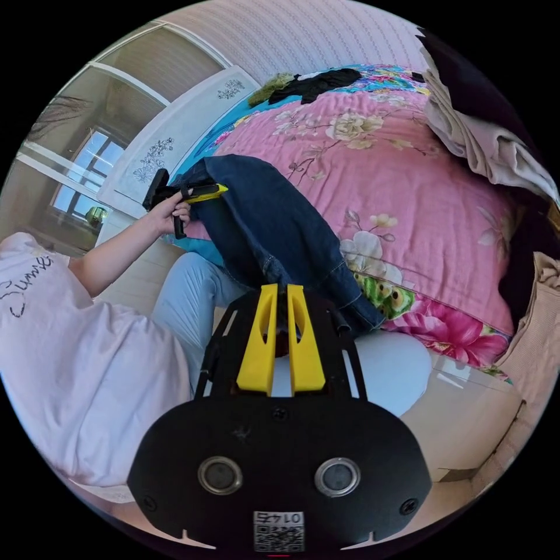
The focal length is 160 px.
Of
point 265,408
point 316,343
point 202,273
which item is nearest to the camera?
point 265,408

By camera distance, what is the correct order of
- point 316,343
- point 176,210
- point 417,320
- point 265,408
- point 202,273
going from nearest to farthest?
point 265,408, point 316,343, point 417,320, point 176,210, point 202,273

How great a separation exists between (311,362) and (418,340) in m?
0.280

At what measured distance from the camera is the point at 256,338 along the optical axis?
0.254ft

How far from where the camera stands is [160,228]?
31.9 cm

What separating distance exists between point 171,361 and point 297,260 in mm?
294

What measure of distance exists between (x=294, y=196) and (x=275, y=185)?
75mm

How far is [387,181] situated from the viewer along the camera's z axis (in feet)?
0.784

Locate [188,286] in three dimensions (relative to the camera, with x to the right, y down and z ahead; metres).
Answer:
(-0.304, 0.001, 0.484)

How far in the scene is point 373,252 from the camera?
240 millimetres

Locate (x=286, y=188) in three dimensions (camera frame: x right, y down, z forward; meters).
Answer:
(0.012, -0.225, 0.341)

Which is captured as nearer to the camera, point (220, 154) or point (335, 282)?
point (335, 282)

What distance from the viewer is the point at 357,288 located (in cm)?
25.9

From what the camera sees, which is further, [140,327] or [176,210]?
[176,210]

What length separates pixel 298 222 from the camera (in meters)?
0.305

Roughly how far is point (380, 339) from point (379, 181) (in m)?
0.297

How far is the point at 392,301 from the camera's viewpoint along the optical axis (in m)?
0.227

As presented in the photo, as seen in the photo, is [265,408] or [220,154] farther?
[220,154]

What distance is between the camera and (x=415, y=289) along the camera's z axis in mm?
203

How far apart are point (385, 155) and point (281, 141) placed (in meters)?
0.383

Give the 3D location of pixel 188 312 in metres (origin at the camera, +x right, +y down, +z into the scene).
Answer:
(-0.273, 0.079, 0.428)

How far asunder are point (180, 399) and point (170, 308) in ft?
0.995

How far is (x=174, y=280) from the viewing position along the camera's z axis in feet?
1.592
